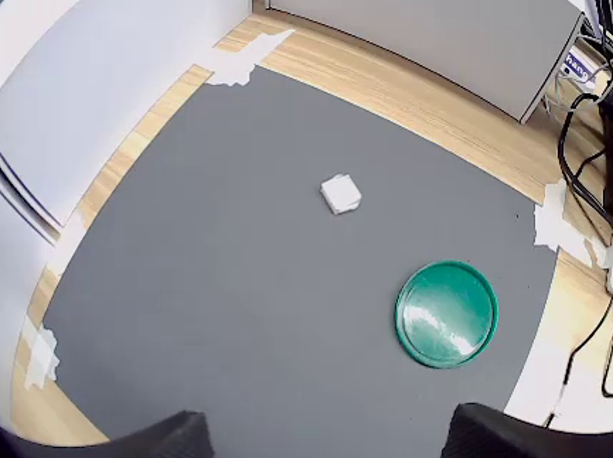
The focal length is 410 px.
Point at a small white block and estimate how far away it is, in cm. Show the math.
Pixel: (341, 192)
Endpoints: (333, 177), (349, 210)
Size in the image = sqrt((349 - 333)^2 + (210 - 177)^2) = 37 px
Physical size: about 3.0 cm
Depth = focal length * physical size / size in the image = 410 * 3.0 / 37 = 33.2 cm
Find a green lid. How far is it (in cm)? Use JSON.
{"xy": [445, 304], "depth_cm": 29.1}
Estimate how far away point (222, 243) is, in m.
0.305
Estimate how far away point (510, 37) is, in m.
0.303
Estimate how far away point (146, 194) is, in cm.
31.9
